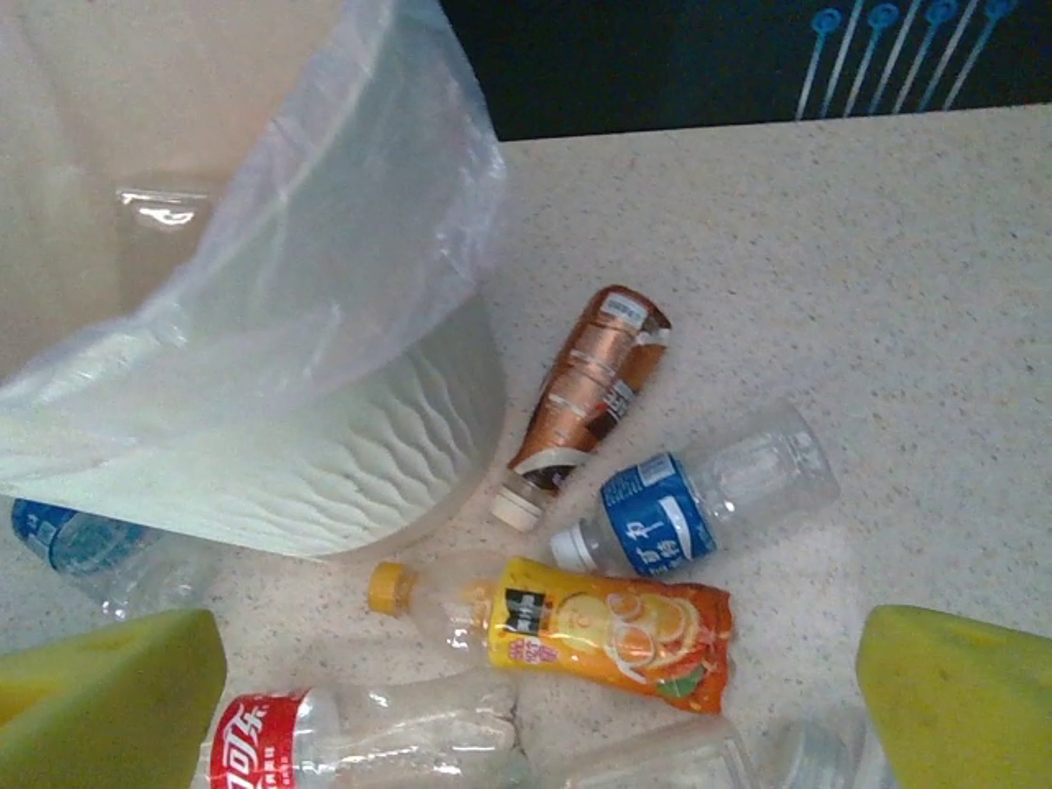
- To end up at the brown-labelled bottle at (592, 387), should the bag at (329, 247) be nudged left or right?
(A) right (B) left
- (A)
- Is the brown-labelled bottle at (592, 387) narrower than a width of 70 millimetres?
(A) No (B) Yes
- (B)
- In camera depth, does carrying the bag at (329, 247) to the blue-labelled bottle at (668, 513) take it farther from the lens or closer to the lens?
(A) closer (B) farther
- (B)
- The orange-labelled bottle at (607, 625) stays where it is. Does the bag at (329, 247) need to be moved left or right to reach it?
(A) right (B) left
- (A)
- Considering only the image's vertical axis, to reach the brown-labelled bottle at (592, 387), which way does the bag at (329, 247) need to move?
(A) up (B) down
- (B)
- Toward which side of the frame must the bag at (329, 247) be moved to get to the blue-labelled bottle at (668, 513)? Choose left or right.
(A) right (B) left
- (A)
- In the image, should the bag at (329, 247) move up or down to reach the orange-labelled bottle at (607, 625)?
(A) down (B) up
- (A)
